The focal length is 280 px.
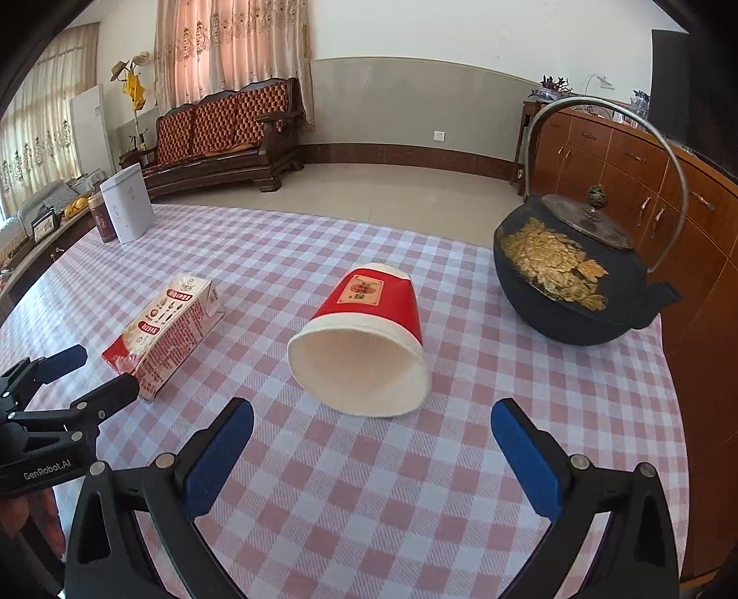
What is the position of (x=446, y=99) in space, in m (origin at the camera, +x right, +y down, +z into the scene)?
(0.578, -1.713, 1.680)

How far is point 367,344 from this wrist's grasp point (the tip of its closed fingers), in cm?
2.5

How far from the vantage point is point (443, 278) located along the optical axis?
258mm

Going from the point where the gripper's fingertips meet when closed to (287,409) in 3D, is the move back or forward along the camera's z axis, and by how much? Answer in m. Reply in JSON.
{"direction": "forward", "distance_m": 0.034}

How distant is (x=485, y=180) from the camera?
2.020 metres

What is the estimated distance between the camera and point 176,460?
6.0 centimetres

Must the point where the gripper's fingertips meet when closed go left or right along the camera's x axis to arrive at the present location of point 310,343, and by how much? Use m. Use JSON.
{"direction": "left", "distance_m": 0.031}

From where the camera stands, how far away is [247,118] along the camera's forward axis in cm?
173.4

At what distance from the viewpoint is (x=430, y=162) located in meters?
2.093

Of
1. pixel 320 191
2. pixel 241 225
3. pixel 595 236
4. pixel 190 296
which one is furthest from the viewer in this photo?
pixel 320 191

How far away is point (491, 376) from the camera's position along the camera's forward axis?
17.9cm

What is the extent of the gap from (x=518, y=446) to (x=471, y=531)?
0.072 m

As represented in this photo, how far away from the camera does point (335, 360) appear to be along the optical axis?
0.141m

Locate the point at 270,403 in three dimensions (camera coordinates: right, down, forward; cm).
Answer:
(-6.5, 5.4, 16.6)

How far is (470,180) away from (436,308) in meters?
2.187

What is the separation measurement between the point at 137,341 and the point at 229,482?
13.1 centimetres

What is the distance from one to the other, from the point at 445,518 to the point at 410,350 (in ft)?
0.299

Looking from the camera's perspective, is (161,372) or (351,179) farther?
(351,179)

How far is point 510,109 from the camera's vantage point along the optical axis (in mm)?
1610

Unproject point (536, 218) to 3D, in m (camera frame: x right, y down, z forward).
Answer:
(0.119, -0.072, 0.171)

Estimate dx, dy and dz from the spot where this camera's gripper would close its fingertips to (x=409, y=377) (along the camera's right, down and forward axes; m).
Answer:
(0.018, -0.006, 0.014)

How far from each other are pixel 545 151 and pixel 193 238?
6.217ft

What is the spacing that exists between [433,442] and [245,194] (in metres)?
2.057

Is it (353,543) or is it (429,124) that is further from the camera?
(429,124)

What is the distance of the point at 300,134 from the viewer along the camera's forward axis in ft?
6.629

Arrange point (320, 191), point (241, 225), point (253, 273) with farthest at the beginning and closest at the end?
point (320, 191) → point (241, 225) → point (253, 273)

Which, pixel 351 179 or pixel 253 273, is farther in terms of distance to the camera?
pixel 351 179
